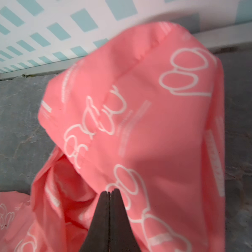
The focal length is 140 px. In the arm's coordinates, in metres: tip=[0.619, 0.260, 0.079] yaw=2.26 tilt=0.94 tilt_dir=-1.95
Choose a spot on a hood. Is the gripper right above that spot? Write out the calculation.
Hood: at (139, 108)
Going straight down, the gripper lands at: (143, 194)
Offset right in the image ≈ 0.023 m (as if seen from straight overhead; perspective puts the point's pixel left of the landing spot)
Offset up in the image ≈ 0.061 m
Image right, in the arm's axes = (cos(yaw), sin(yaw)) = (cos(2.26), sin(2.26)) = (-0.636, 0.772)
Image up, in the arm's axes = (-sin(yaw), cos(yaw)) = (-0.772, -0.636)
Move = offset right × image right + offset up × image up = 0.023 × (-0.636, 0.772) + 0.061 × (-0.772, -0.636) = (-0.062, -0.021) m
Goal = tip + move = (0.619, 0.260) + (-0.062, -0.021) = (0.557, 0.239) m
Distance to move = √((-0.062)² + (-0.021)²) = 0.065 m
Lined up (within 0.02 m)? 0.065 ≥ 0.02, so no
